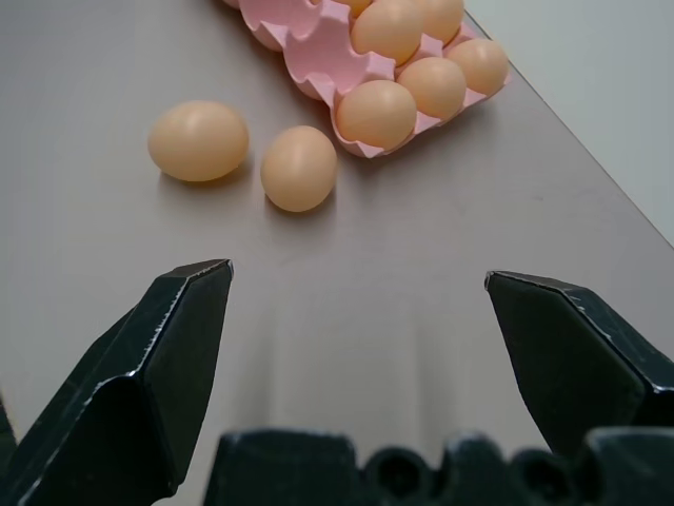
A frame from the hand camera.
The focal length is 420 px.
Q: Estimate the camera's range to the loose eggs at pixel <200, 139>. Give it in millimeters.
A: 201 millimeters
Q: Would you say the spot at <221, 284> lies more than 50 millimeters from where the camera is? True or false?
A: True
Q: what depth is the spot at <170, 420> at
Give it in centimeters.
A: 6.4 centimeters
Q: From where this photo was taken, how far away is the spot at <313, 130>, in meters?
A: 0.222 meters
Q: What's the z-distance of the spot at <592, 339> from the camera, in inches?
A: 2.6 inches
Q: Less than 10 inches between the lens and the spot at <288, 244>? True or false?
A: True
